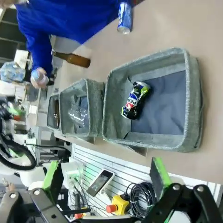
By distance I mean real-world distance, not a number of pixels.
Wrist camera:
- Give an estimate of the distance between the point at (71, 54) and the point at (70, 79).
- Roughly 0.281 m
- What is the distance between the camera and the point at (201, 171)?
- Roughly 0.325 m
- Has the dark can at (135, 99) got more than 1 m of space between it and the camera? Answer yes or no.
- No
- From this vantage point, how far off is the point at (71, 54)?
- Roughly 0.789 m
